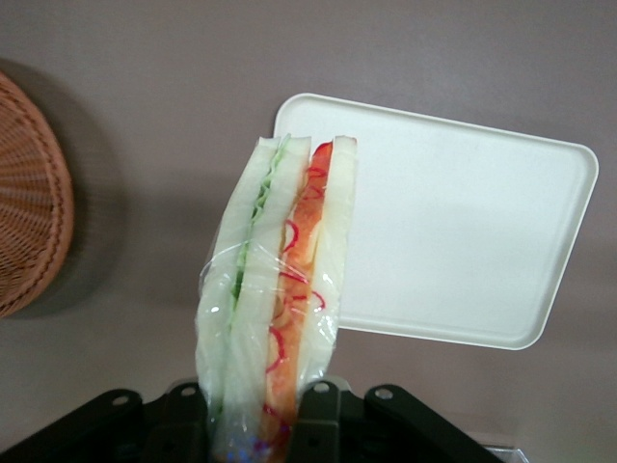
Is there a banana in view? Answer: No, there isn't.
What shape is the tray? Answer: Rectangular with rounded corners
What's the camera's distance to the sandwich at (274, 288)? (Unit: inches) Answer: 4.8
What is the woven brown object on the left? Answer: A wicker basket
